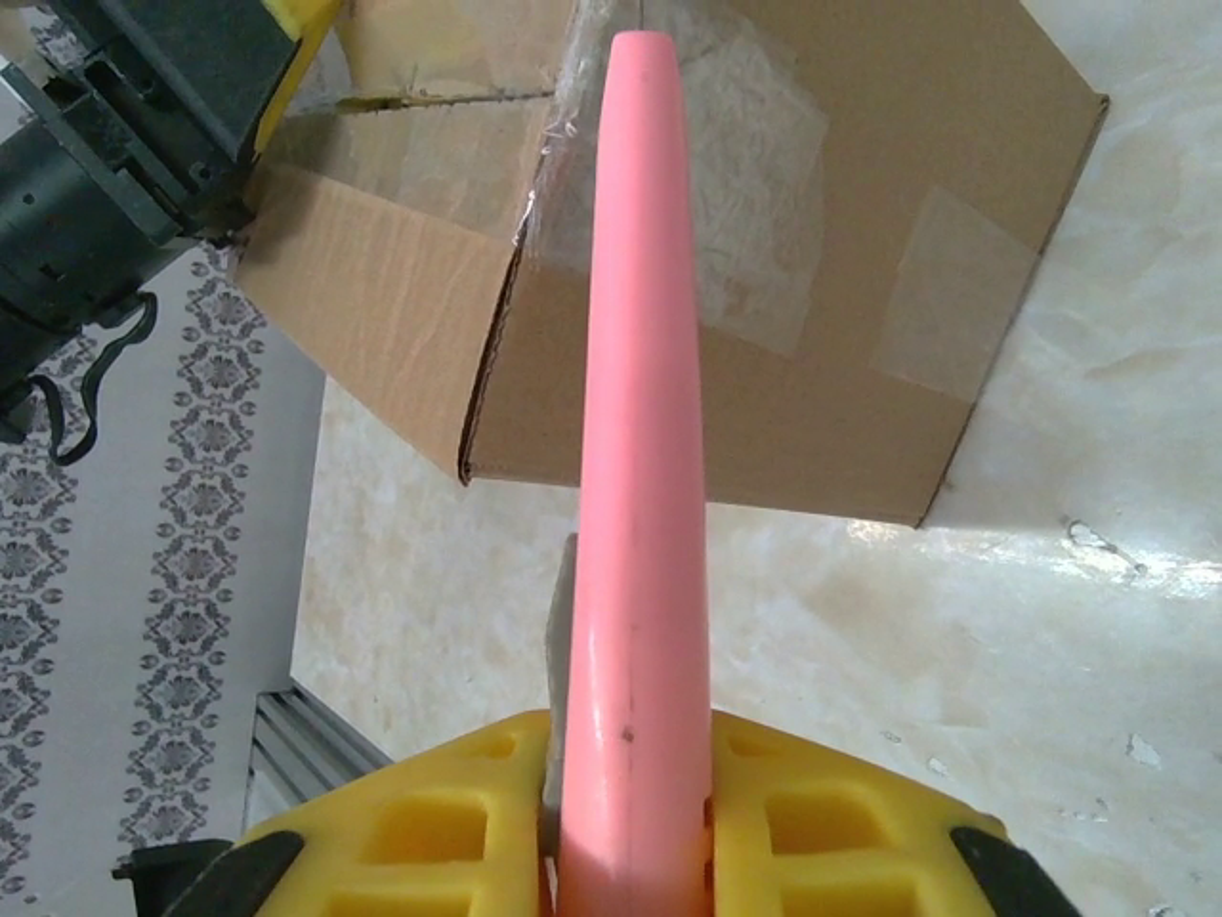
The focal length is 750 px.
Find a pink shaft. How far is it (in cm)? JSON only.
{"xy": [638, 768], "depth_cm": 6.1}
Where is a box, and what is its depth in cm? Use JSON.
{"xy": [888, 151], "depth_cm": 16.1}
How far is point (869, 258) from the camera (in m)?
0.171
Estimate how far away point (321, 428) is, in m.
0.668
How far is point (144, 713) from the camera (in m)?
0.667
